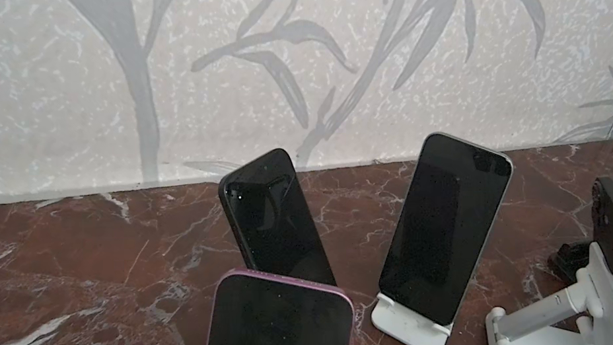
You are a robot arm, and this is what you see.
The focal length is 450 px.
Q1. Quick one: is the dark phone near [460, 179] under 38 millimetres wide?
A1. No

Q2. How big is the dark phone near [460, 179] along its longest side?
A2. 143 millimetres

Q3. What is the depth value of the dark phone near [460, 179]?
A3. 359 millimetres

